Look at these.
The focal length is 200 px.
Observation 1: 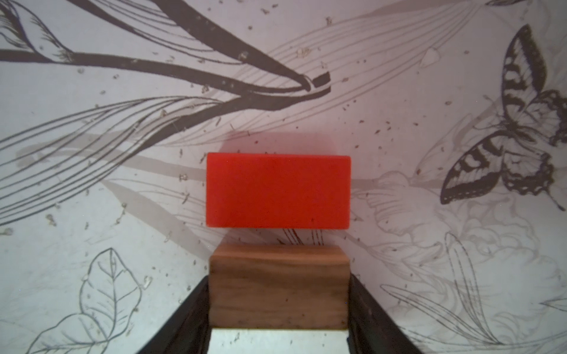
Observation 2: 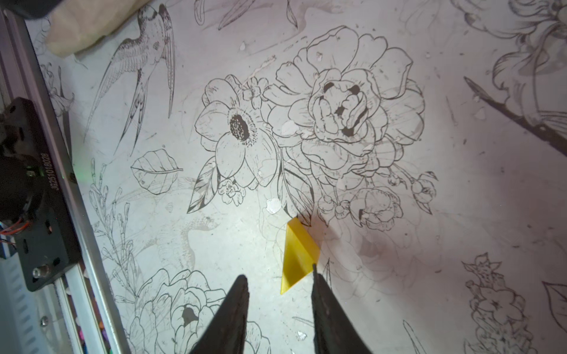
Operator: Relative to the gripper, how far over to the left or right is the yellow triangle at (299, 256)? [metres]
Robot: 0.011 m right
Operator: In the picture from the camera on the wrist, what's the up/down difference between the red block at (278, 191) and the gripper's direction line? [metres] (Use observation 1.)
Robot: 0.044 m up
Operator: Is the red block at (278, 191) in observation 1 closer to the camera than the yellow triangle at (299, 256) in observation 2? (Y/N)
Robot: Y
